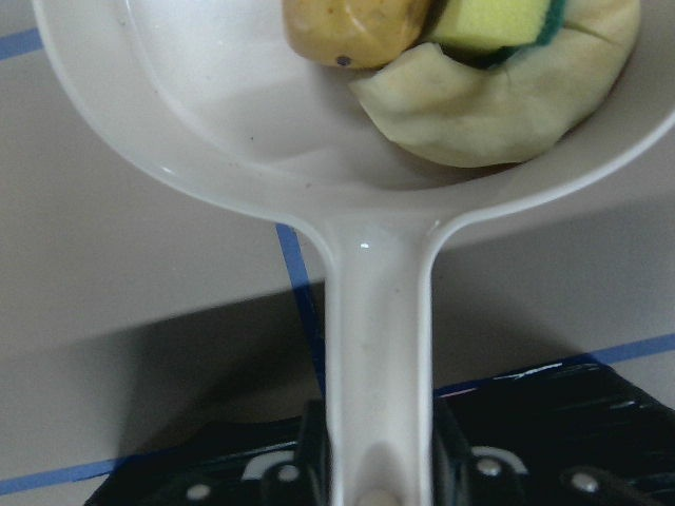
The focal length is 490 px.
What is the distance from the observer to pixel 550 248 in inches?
10.21

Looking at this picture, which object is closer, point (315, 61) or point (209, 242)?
point (315, 61)

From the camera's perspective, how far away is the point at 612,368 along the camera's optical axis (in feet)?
0.877

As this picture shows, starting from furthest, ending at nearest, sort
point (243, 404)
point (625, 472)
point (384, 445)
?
point (243, 404) → point (625, 472) → point (384, 445)

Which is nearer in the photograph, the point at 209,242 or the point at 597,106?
the point at 597,106

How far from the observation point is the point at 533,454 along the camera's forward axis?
206 mm

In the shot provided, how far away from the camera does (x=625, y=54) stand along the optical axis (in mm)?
187

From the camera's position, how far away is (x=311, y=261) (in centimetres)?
26.4

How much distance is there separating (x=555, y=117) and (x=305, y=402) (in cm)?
19.6

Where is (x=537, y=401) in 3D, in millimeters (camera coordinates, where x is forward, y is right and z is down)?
(245, 100, 73)

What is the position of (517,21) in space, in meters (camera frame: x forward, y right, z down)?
(0.176, 0.064, -0.084)

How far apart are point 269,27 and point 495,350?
0.200 metres

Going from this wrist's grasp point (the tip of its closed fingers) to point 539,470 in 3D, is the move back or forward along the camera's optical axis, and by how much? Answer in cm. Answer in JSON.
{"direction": "forward", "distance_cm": 3.5}

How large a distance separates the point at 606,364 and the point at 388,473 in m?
0.195

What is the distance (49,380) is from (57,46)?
20.3 cm

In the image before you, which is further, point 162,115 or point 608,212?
point 608,212

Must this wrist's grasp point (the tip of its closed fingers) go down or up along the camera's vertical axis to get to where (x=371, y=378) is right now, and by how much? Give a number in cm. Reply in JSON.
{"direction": "up", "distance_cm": 2.3}

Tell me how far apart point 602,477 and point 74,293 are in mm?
263

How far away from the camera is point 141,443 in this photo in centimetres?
29.0

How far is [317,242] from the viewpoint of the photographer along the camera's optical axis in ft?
0.481

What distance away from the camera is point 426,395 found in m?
0.137

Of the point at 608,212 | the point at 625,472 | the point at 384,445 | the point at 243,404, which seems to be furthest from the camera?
the point at 243,404

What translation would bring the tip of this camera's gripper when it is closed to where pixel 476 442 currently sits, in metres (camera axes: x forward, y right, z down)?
(0.065, 0.051, 0.029)

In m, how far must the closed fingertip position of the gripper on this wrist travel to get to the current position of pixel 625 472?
0.101

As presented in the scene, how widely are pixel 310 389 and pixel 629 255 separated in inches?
7.40

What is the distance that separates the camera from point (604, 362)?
0.272 m

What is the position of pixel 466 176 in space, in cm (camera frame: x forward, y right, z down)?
(19.8, 5.2, -3.2)
